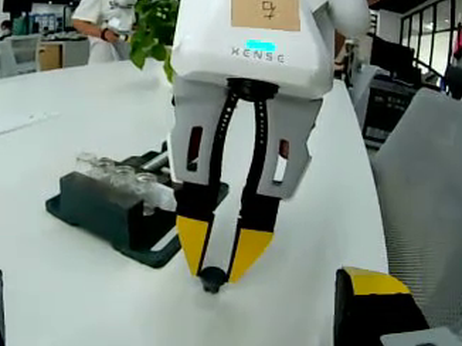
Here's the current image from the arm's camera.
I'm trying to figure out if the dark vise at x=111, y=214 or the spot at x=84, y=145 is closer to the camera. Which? dark vise at x=111, y=214
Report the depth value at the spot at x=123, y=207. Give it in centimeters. 21
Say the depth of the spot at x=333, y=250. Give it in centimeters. 27
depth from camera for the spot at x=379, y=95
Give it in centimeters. 267
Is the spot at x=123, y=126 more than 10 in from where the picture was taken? Yes
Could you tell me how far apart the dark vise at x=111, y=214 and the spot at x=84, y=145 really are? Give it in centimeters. 24
